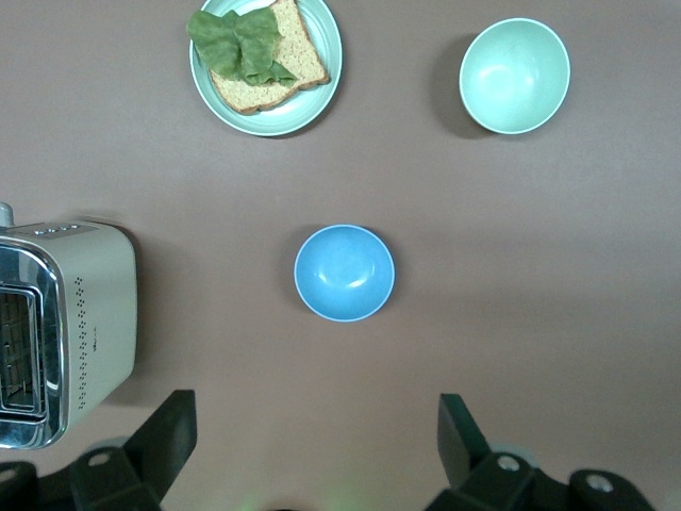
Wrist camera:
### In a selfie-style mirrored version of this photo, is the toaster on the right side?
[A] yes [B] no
[A] yes

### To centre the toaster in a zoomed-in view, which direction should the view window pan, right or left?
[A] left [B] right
[A] left

